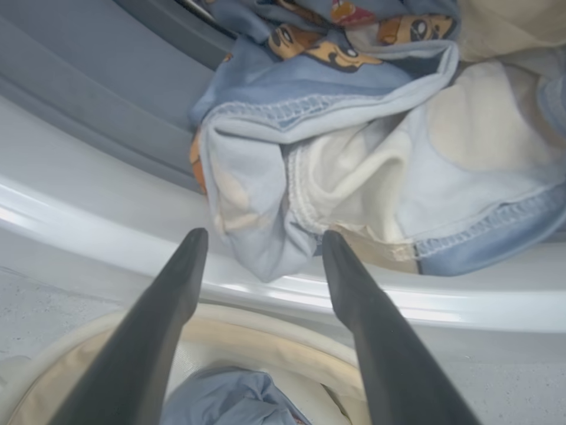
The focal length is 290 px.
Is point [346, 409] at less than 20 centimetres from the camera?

No.

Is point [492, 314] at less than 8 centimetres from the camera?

No.

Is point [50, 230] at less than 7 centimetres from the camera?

No.

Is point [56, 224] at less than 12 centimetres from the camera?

No.

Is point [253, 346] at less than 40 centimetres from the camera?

Yes.

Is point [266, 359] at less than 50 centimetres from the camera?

Yes.

